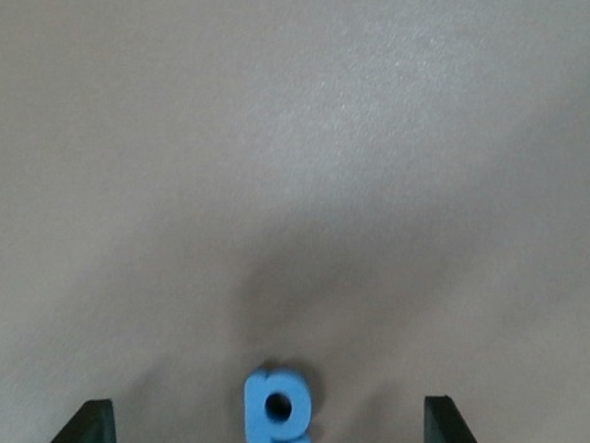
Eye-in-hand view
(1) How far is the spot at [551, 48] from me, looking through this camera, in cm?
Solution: About 18.5 centimetres
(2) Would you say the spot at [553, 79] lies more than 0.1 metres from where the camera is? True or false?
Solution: True
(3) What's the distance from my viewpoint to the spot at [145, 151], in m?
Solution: About 0.194 metres
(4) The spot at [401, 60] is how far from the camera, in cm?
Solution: About 18.8 centimetres
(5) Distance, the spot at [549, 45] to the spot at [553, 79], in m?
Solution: About 0.012 metres
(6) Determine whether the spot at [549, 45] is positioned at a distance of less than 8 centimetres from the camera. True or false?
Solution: False
